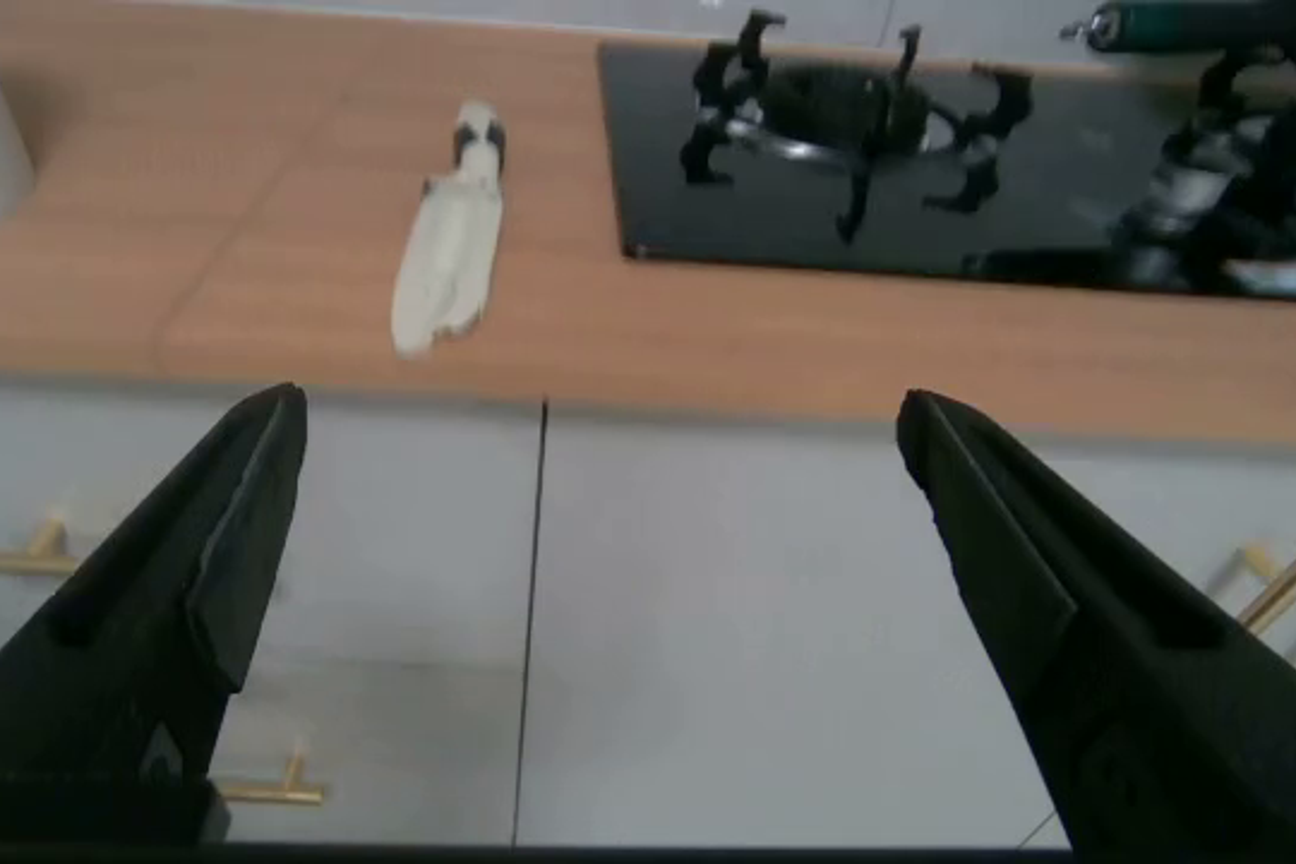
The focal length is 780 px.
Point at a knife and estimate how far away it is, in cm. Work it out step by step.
Pixel: (452, 229)
Edge pixels: (417, 221), (497, 244)
Size in pixels = sqrt((497 - 417)**2 + (244 - 221)**2) = 83 px
Physical size ~ 3.8 cm
Depth = focal length * physical size / size in pixels = 780 * 3.8 / 83 = 35.7 cm
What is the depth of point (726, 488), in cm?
33.2
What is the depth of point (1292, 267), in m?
0.40
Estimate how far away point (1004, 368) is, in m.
0.32
